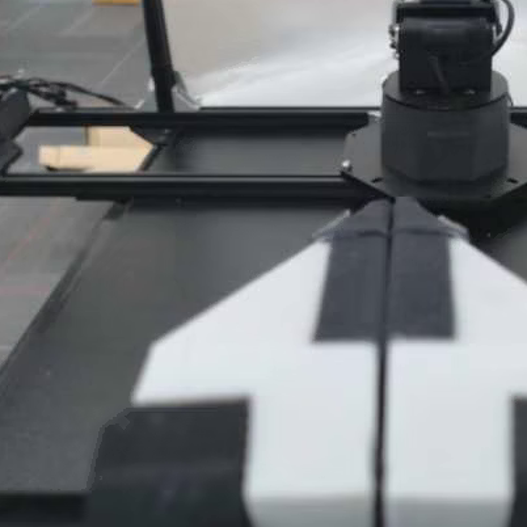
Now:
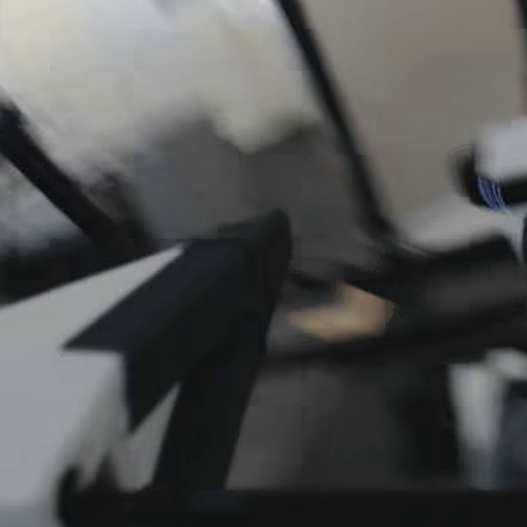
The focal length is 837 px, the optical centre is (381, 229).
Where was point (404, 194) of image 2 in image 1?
[194, 50]
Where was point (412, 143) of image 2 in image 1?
[215, 2]
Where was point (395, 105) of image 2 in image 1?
out of view
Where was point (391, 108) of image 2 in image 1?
out of view
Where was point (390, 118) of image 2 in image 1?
out of view
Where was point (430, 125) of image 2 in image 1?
out of view
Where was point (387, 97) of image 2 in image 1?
out of view
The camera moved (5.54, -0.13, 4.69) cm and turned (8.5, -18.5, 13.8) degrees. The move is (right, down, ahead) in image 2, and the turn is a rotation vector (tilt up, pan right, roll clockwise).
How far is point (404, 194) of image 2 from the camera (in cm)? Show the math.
In image 1: (194, 50)
Lens distortion: small
Corrected for the turn = (194, 50) rotated by (-8.5, 18.5, -13.8) degrees = (445, 195)
Shift in x = 445 - 404 = 41 px
Pixels from centre = 445 - 381 = 64 px
Depth = (focal length * move right - pixels from centre * move ahead) / shift = (837 * 5.54 - 64 * 4.69) / 41 = (4636.98 - 300.16) / 41 = 4336.82 / 41 = 105.8 cm
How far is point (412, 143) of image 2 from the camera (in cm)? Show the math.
In image 1: (215, 2)
Lens distortion: small
Corrected for the turn = (215, 2) rotated by (-8.5, 18.5, -13.8) degrees = (454, 146)
Shift in x = 454 - 412 = 42 px
Pixels from centre = 454 - 381 = 73 px
Depth = (focal length * move right - pixels from centre * move ahead) / shift = (837 * 5.54 - 73 * 4.69) / 42 = (4636.98 - 342.37) / 42 = 4294.61 / 42 = 102.3 cm
